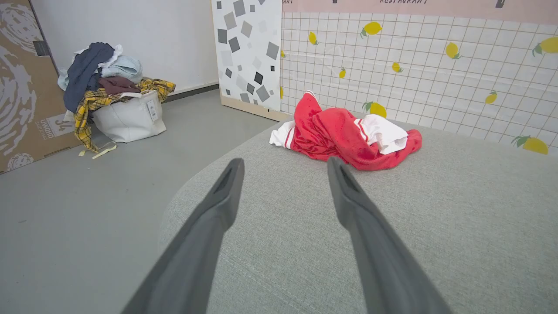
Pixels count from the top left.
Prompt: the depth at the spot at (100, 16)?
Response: The spot at (100, 16) sits about 1198 mm away.

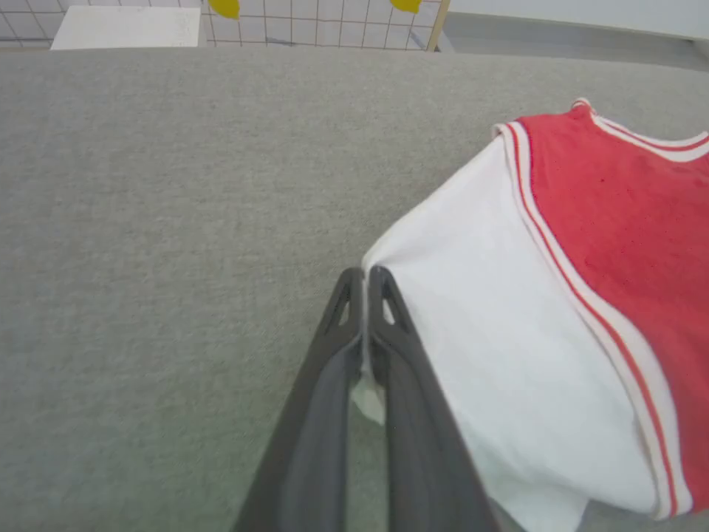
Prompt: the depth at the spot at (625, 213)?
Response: The spot at (625, 213) sits about 191 mm away.

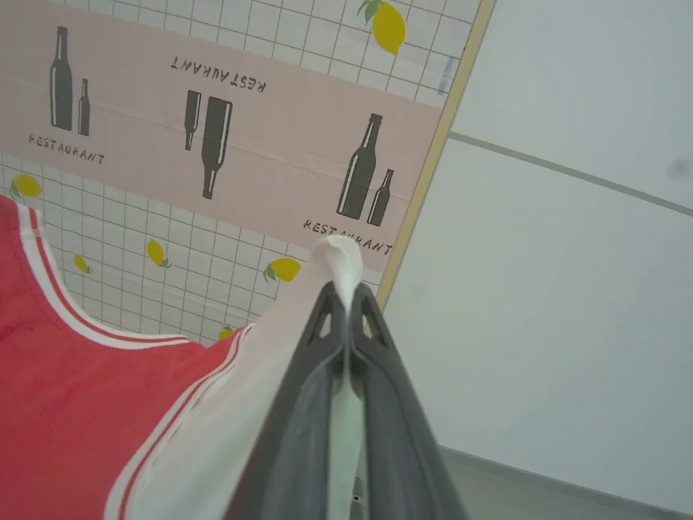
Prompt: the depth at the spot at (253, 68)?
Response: The spot at (253, 68) sits about 591 mm away.

